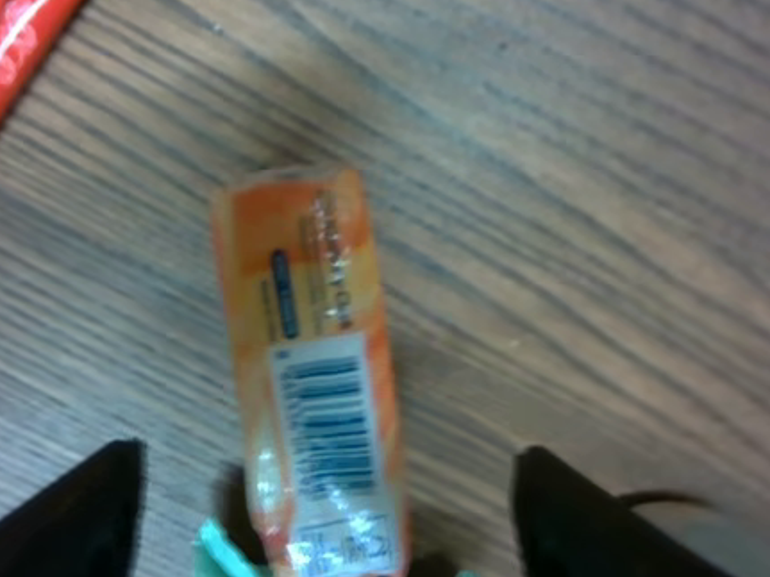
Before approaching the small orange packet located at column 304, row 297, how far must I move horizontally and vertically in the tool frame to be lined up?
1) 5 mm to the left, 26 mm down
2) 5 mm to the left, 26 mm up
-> 2) 5 mm to the left, 26 mm up
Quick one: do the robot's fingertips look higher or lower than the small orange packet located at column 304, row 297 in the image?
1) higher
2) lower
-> 2) lower
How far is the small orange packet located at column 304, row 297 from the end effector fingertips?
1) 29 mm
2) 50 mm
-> 1) 29 mm
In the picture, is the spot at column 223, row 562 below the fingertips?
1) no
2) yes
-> 2) yes
